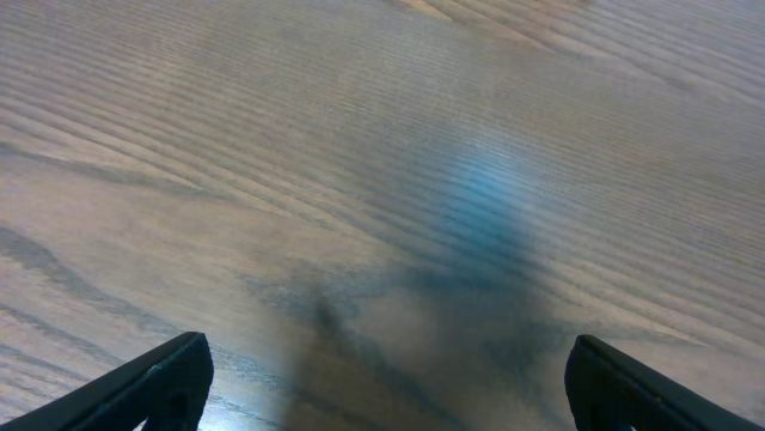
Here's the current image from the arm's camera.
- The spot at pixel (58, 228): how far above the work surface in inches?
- 0.0 inches
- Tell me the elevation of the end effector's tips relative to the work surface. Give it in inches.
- 3.5 inches
